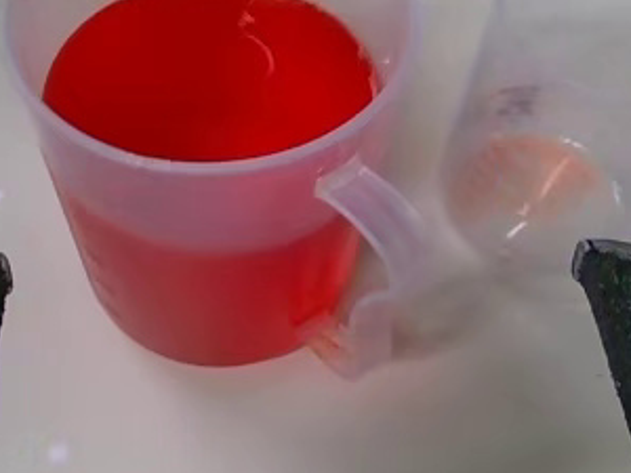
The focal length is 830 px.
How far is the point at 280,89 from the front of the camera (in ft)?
0.711

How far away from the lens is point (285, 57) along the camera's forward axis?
21.9 centimetres

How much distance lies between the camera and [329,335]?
0.240m

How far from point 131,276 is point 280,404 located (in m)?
0.067

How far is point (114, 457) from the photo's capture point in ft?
0.757

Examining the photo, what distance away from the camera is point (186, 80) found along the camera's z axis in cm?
21.6

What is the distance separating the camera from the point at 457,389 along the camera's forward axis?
9.81 inches

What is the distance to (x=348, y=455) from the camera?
0.775 feet

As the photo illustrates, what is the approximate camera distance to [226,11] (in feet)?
0.721

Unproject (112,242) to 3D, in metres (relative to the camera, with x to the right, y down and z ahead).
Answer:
(-0.047, 0.001, 0.189)

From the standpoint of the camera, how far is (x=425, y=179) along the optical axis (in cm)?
29.4

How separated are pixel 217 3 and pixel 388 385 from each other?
0.119 meters

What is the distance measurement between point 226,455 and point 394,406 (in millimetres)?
51

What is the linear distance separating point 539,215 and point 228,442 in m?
0.120

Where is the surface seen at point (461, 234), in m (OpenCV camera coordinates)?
(0.046, -0.001, 0.277)

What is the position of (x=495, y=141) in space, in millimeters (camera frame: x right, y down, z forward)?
(58, -31, 280)

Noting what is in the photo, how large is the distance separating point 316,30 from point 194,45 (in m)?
0.032
